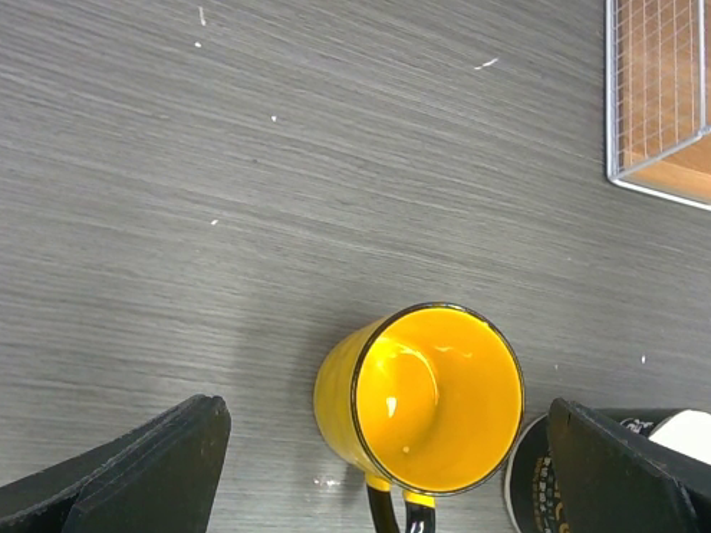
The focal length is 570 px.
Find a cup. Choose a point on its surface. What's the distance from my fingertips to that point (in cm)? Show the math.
Where the fingertips would meet: pixel (386, 415), depth: about 14.9 cm
Cup: pixel (418, 394), depth: about 33.6 cm
Ahead = object depth - fingertip depth = 33.6 - 14.9 = 18.7 cm
Right of the fingertips: about 1.5 cm
Down from the fingertips: about 1.0 cm
Straight-line distance = sqrt(ahead^2 + right^2 + down^2) = sqrt(18.7^2 + 1.5^2 + 1.0^2) = 18.8 cm
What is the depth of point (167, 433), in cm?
11.1
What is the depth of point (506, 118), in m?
0.388
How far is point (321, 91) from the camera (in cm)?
33.8
